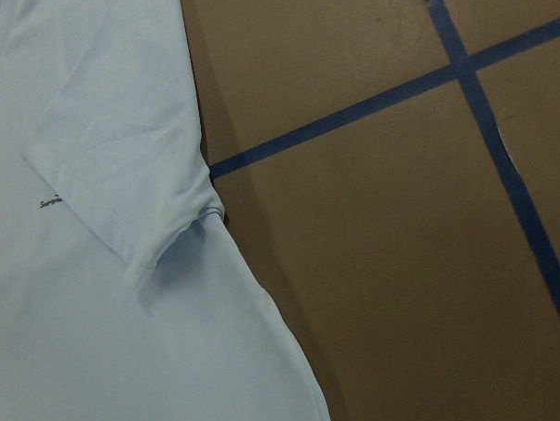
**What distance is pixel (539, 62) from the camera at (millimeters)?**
240 millimeters

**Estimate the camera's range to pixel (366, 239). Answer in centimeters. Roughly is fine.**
26 centimeters

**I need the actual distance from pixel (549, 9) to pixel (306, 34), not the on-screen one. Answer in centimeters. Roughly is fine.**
14 centimeters

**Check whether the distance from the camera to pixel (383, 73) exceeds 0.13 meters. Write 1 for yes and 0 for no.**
1

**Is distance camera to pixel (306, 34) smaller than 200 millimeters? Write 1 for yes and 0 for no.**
0

